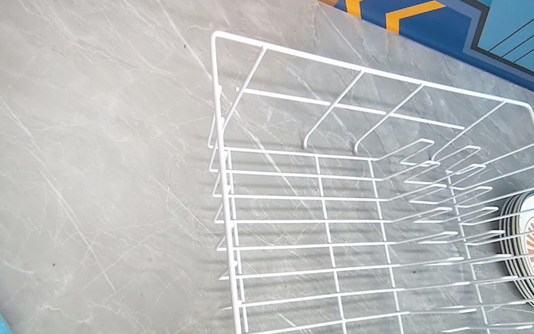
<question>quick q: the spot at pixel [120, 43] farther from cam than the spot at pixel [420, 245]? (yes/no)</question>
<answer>No</answer>
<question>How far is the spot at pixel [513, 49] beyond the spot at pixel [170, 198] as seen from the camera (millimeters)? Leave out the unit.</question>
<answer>378</answer>
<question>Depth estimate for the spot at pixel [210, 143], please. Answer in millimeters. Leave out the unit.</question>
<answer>398</answer>
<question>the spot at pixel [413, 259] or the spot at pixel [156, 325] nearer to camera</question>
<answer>spot at pixel [156, 325]</answer>
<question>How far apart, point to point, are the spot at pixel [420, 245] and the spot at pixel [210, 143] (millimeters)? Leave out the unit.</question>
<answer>311</answer>
